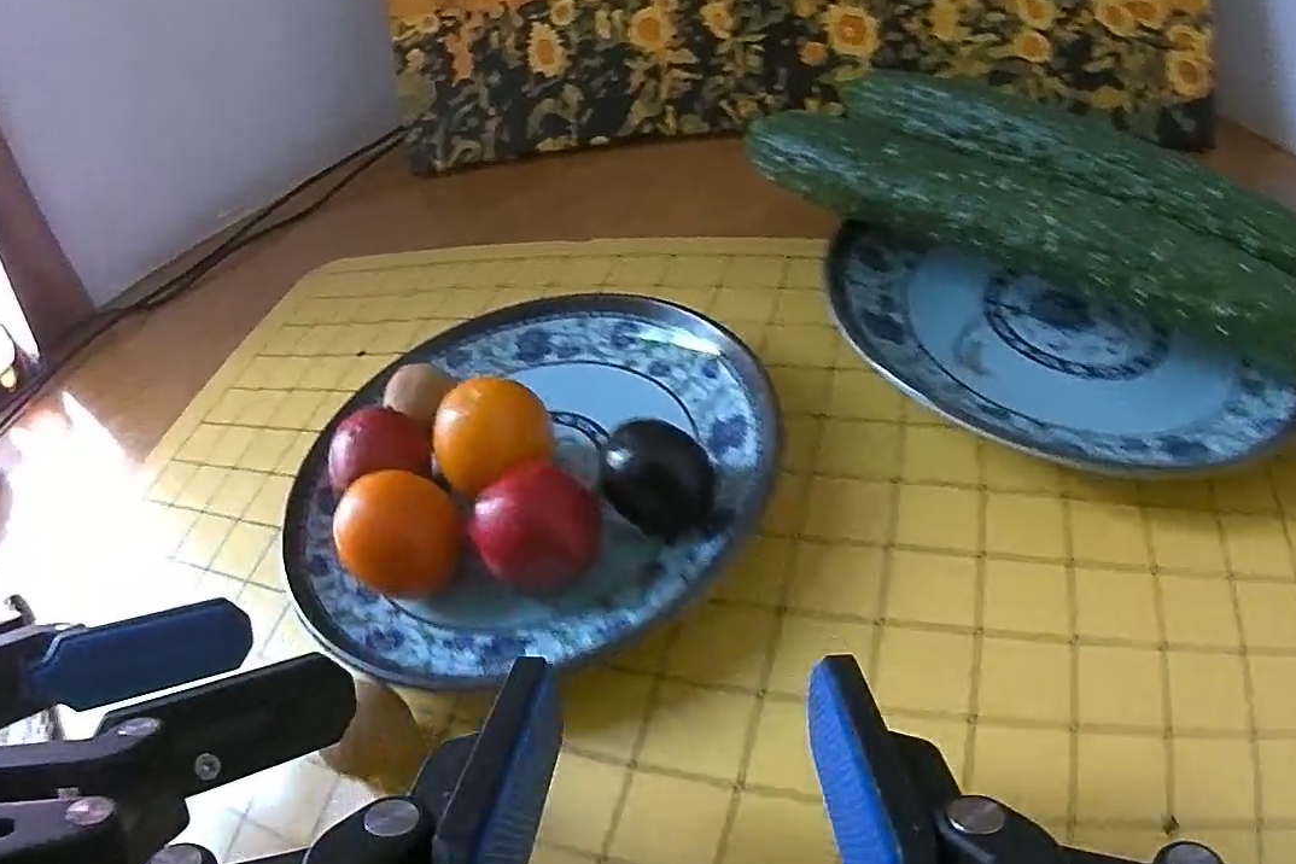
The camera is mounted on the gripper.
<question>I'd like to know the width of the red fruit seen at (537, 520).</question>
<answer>Roughly 2.9cm</answer>
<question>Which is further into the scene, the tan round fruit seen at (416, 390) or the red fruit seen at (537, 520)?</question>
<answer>The tan round fruit</answer>
